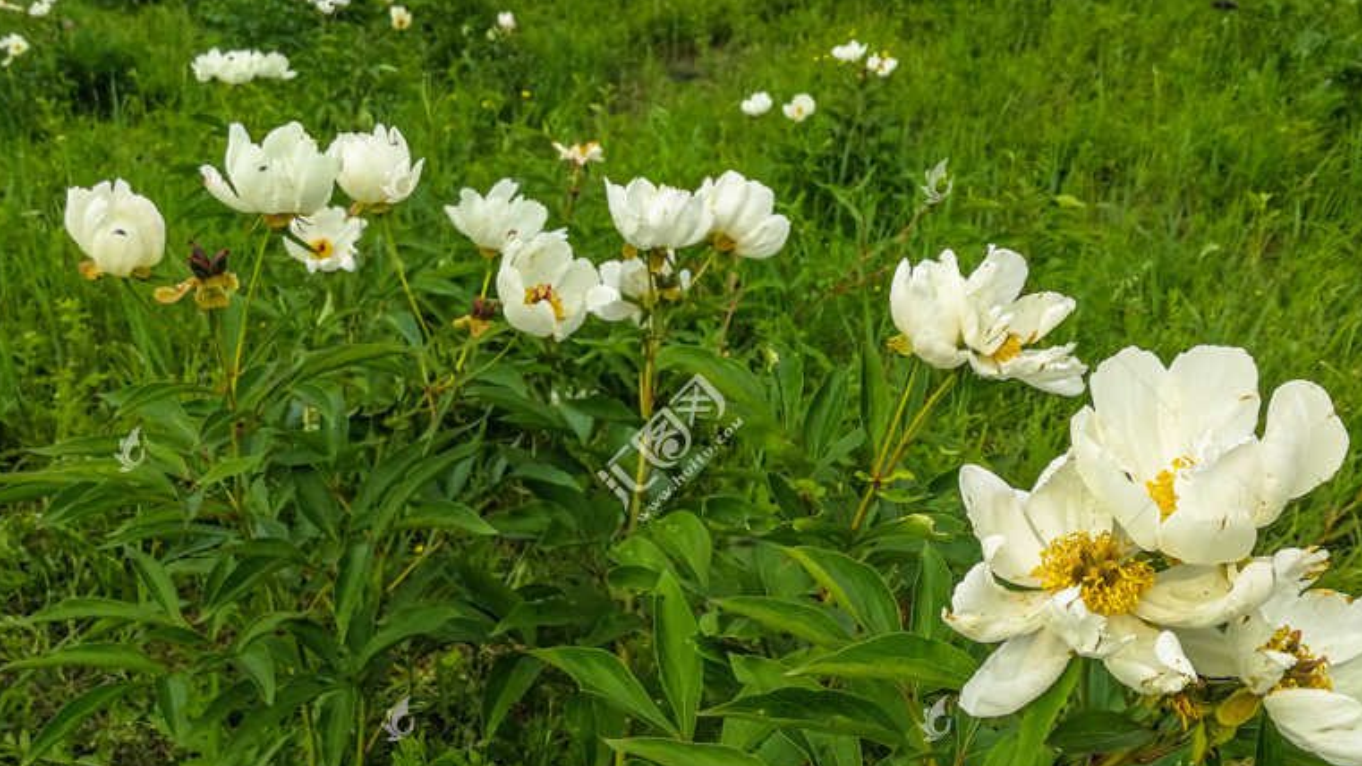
Work out how far the white peony flower at pixel x=1085, y=595 is from the camera's viewpoint.
roughly 47.8 cm

The white peony flower at pixel x=1085, y=595 — real length?
roughly 12.9 cm

